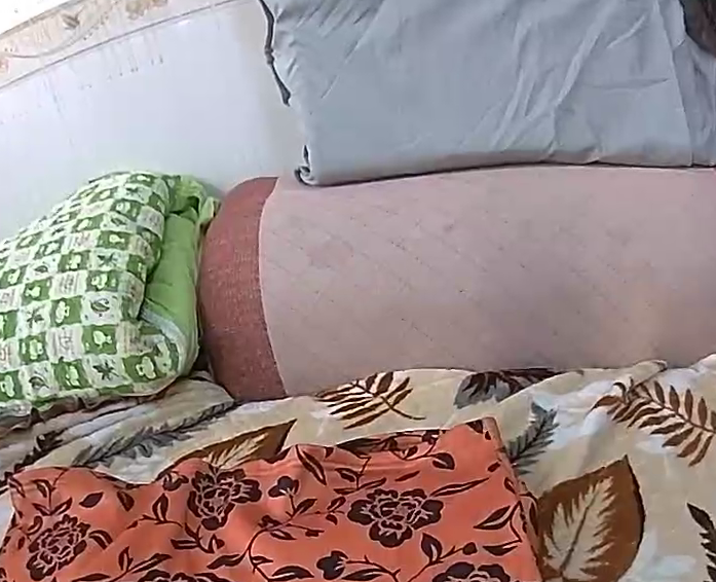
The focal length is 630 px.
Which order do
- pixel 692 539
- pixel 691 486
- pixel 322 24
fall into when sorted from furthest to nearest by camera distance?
pixel 322 24
pixel 691 486
pixel 692 539

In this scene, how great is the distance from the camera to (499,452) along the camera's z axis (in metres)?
0.536

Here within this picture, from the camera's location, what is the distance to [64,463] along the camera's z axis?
649 mm

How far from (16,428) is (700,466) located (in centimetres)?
76.4

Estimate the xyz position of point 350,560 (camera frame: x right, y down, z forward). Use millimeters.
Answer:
(-3, 202, 446)

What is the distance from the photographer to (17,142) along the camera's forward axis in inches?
39.39

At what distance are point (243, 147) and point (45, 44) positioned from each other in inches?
15.59

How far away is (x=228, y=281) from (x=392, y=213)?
0.729ft

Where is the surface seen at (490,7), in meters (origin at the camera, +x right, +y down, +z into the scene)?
(0.183, -0.393, 0.784)

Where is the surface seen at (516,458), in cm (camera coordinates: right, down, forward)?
(15.1, 14.9, 56.8)

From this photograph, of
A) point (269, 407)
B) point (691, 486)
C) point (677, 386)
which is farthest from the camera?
point (269, 407)

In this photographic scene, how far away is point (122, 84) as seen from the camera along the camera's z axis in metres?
0.963

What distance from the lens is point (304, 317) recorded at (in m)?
0.760

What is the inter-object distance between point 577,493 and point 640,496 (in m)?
0.058

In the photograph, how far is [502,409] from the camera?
0.638 meters

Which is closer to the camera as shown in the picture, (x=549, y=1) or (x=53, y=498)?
(x=53, y=498)

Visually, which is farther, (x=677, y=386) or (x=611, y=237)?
(x=611, y=237)

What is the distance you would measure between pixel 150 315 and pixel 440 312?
0.345 meters

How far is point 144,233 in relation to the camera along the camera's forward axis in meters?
0.820

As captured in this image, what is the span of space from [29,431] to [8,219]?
0.550 meters

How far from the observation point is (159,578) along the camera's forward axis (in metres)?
0.434

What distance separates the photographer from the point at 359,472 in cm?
55.3

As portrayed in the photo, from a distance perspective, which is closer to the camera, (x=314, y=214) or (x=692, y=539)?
(x=692, y=539)
